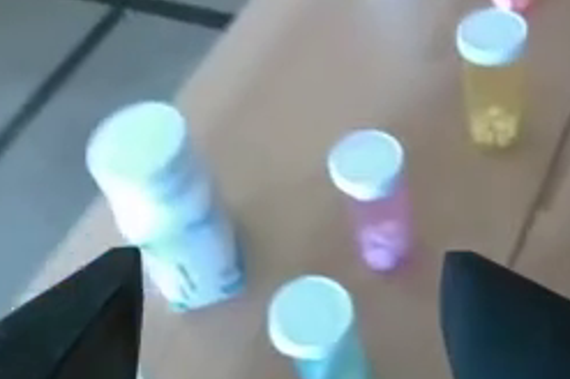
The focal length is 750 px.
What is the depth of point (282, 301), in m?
0.242
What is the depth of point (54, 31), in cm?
225.4
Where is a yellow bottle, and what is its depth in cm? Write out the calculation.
Position in the image: (492, 33)
Edge pixels: (465, 79), (522, 79)
Span in pixels = 522 - 465 = 57 px
Actual span: about 2.3 cm
Depth = focal length * actual span / span in pixels = 750 * 2.3 / 57 = 30.3 cm
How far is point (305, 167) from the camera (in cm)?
35.4
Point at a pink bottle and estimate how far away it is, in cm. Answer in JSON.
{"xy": [363, 162], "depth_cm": 27.1}
